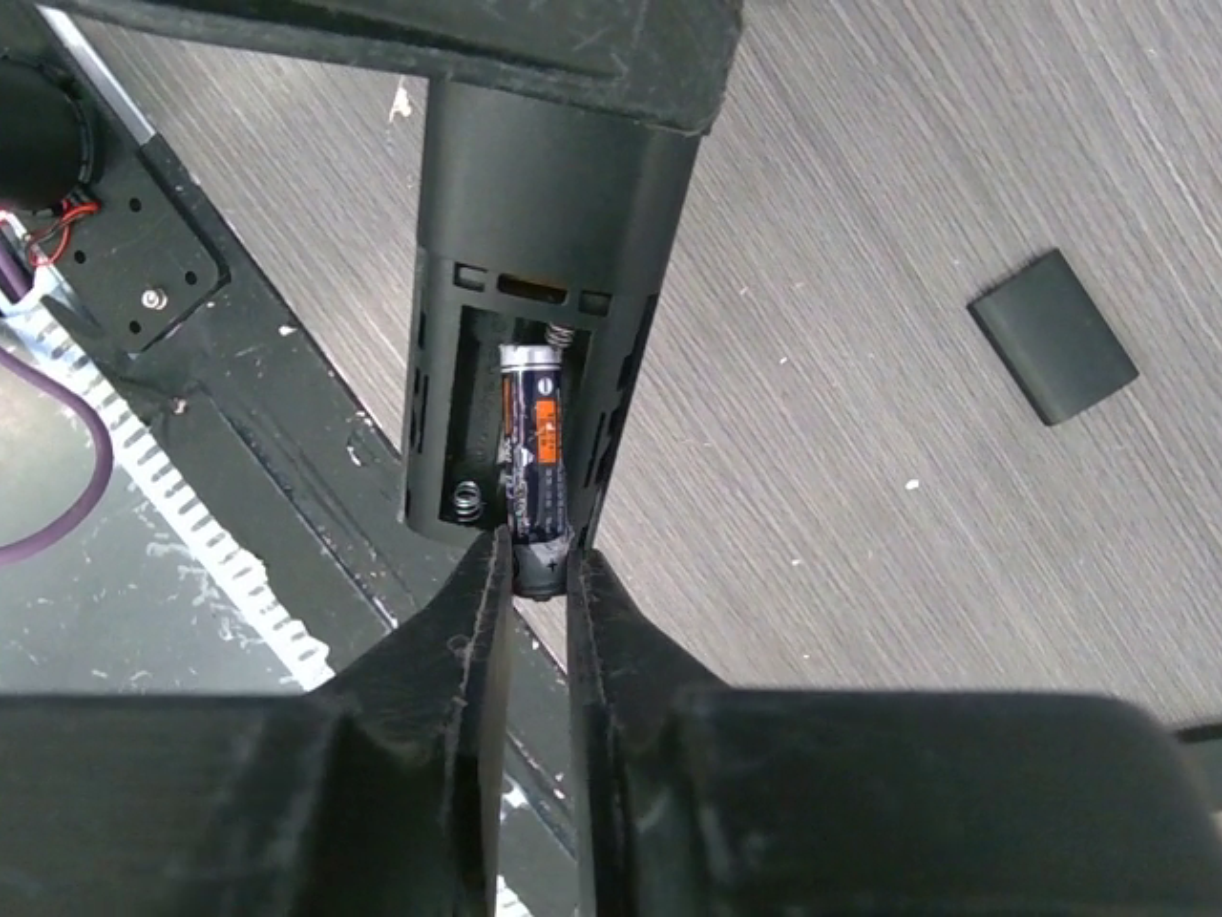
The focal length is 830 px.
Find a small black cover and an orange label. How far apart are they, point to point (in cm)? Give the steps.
Small black cover: at (1037, 316), depth ≈ 33.0 cm
Orange label: at (548, 438), depth ≈ 14.1 cm
Gap across the image ≈ 20.2 cm
Depth gap = 33.0 − 14.1 = 18.9 cm
Total distance = √(gap across the image² + depth gap²) = √(20.2² + 18.9²) = 27.7 cm
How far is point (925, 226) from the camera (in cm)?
33.3
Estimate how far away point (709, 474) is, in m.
0.38
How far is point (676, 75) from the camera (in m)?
0.10
